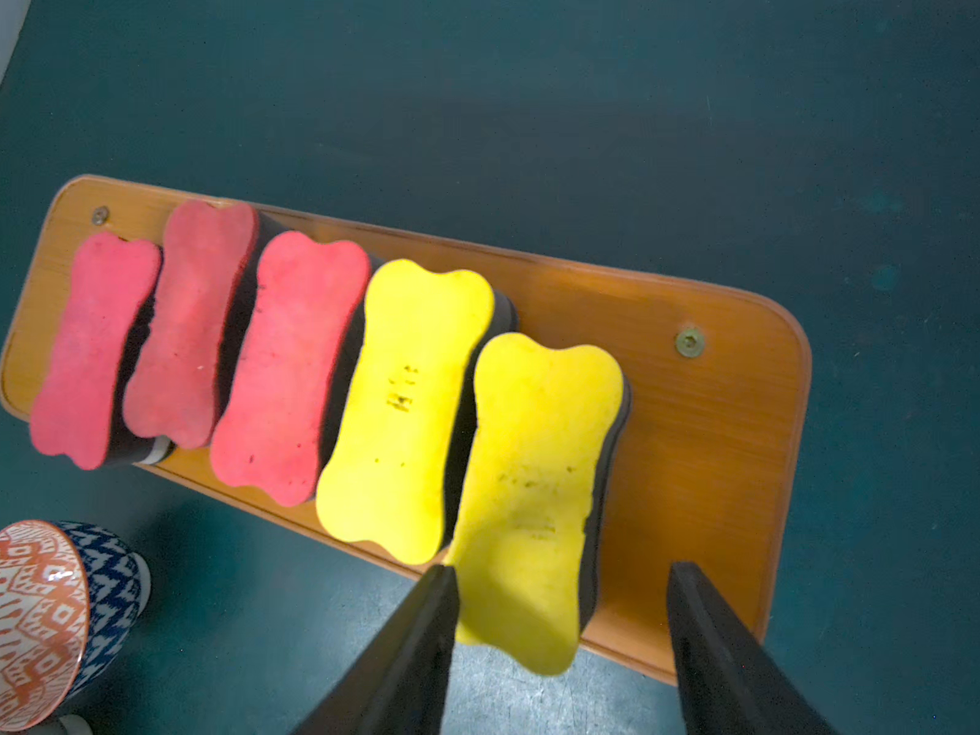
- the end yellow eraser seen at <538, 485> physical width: 33 millimetres
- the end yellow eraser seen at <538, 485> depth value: 96 millimetres
